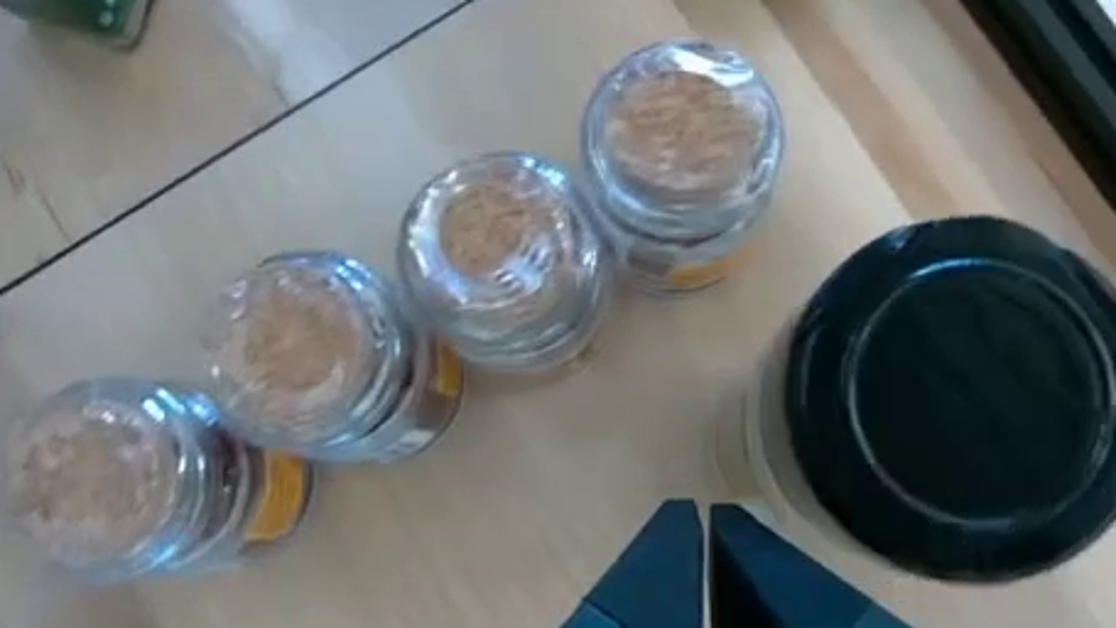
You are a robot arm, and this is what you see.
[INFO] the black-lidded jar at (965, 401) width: 4cm.
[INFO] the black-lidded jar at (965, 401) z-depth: 9cm.
